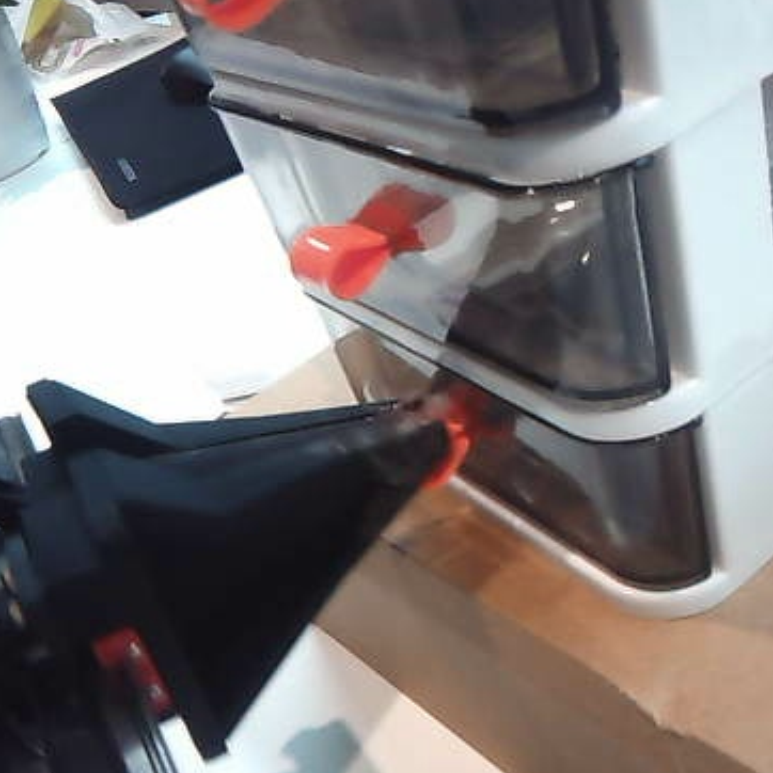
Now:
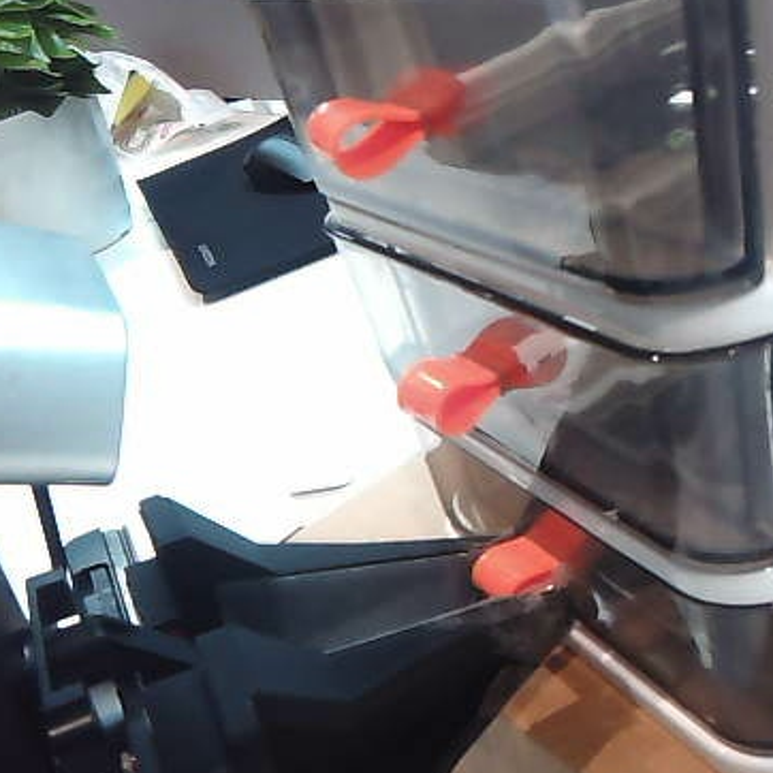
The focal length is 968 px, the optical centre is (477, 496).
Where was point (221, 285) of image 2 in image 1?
[141, 199]
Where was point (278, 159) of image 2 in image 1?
[193, 68]
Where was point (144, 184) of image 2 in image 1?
[58, 102]
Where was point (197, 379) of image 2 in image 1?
[122, 294]
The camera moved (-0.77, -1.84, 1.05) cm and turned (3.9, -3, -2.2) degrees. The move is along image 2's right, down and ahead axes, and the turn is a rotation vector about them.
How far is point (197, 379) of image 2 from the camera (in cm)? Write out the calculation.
Match in image 1: (122, 294)
Lens distortion: small
With the camera's turn undone = (122, 294) rotated by (-3.9, 3, 2.2) degrees = (189, 353)
Disparity in y = 353 - 379 = -26 px
Pixels from centre = 353 - 496 = -143 px
Depth = (focal length * move down - pixels from centre * move ahead) / disparity = (968 * (-1.84) - (-143) * 1.05) / (-26) = (-1781.12 - (-150.15)) / (-26) = -1630.97 / (-26) = 62.7 cm
